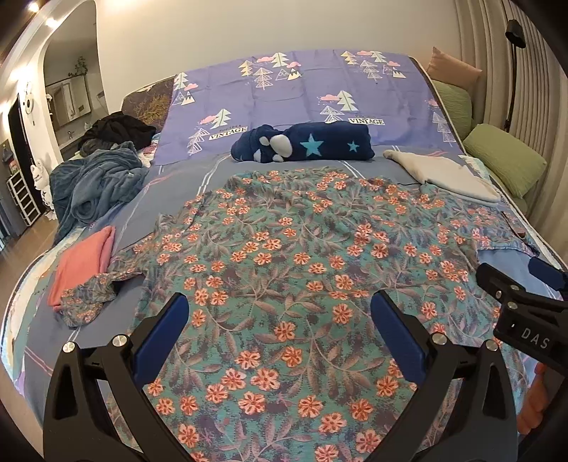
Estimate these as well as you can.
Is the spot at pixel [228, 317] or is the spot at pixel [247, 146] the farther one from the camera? the spot at pixel [247, 146]
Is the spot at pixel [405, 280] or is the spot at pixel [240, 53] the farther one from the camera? the spot at pixel [240, 53]
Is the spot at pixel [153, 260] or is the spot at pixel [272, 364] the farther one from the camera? the spot at pixel [153, 260]
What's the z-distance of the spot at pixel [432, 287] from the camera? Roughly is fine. 0.18 m
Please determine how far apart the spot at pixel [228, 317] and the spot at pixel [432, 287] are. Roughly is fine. 0.21 m
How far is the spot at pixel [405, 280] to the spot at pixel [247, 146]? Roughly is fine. 0.49 m
